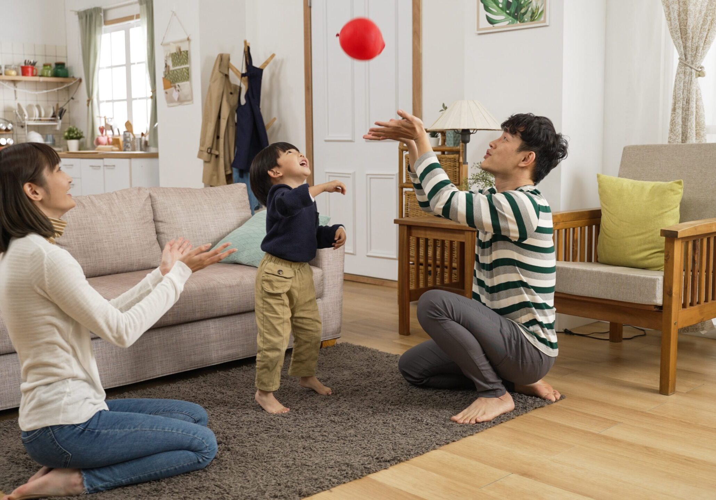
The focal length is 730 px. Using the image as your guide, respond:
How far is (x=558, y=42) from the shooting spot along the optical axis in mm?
3723

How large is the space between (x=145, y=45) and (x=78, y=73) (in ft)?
4.43

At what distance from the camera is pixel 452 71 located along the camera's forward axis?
4.58m

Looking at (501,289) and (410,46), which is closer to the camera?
(501,289)

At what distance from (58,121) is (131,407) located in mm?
6831

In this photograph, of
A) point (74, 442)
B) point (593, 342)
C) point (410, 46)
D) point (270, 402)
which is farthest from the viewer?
point (410, 46)

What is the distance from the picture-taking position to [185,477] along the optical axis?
6.51 ft

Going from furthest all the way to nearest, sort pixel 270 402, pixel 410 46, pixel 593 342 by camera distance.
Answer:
pixel 410 46 → pixel 593 342 → pixel 270 402

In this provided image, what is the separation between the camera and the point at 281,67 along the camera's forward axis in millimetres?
5727

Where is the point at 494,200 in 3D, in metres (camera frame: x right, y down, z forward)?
(0.46, -0.17, 2.43)

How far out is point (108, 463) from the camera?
1.88 meters

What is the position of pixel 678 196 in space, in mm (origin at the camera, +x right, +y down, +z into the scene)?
(1444, -241, 3273)

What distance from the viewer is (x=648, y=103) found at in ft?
12.7

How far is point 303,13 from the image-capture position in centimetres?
548

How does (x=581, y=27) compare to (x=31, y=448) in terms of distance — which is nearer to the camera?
(x=31, y=448)

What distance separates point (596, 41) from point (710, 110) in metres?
0.70

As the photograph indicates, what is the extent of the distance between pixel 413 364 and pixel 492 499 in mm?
938

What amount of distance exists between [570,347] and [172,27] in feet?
13.8

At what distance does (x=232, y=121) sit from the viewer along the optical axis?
5570 millimetres

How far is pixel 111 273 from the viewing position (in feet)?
10.6

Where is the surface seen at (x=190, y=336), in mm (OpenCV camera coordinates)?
(-681, 353, 2945)

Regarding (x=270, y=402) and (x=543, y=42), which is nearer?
(x=270, y=402)

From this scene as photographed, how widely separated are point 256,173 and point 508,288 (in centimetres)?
98
